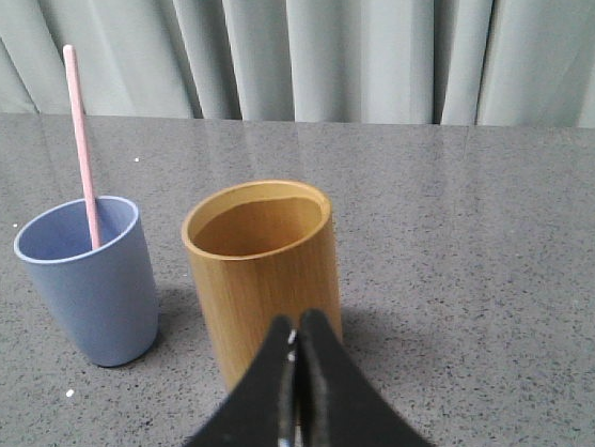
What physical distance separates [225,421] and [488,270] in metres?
0.387

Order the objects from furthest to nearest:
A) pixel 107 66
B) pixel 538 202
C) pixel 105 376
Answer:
pixel 107 66 → pixel 538 202 → pixel 105 376

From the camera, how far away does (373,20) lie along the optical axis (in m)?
0.640

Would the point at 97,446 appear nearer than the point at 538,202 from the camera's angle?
Yes

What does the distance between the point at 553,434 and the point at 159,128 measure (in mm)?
631

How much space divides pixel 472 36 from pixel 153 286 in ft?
1.494

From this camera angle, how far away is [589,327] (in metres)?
0.363

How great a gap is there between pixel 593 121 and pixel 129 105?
0.644 m

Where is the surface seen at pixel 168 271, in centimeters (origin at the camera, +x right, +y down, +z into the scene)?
(-11.6, 4.2, 47.2)

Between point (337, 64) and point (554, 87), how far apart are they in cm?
26.7

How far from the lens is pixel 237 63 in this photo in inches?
28.65

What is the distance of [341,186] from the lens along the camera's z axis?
56.6 centimetres

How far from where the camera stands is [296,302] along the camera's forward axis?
0.898ft

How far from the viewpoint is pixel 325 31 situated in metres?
0.671

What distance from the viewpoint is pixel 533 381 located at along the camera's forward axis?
13.08 inches

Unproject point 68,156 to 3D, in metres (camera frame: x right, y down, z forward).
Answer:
(-0.310, -0.091, 0.714)

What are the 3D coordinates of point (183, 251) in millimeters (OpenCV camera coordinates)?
(-107, 26, 494)

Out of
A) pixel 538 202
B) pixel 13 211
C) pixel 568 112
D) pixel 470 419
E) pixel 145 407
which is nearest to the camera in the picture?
pixel 470 419

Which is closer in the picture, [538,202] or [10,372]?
[10,372]

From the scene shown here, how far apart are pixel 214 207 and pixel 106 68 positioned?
58.7cm

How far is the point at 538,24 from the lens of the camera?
0.578 m

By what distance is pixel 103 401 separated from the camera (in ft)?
1.166

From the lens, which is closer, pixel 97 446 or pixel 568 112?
pixel 97 446
